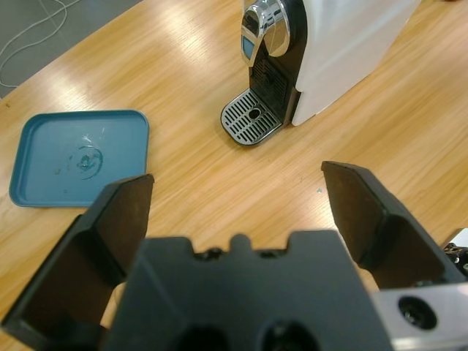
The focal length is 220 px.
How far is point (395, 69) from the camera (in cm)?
37.1
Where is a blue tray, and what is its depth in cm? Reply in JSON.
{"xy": [72, 153], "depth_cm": 37.8}
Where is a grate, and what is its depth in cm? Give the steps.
Position in the image: (247, 120)
Edge pixels: (231, 102), (265, 138)
Apparent size = sqrt((265 - 231)^2 + (138 - 102)^2) = 50 px
True size: about 8.3 cm
Depth = focal length * true size / apparent size = 220 * 8.3 / 50 = 36.5 cm
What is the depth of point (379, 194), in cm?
8.0
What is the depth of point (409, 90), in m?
0.36
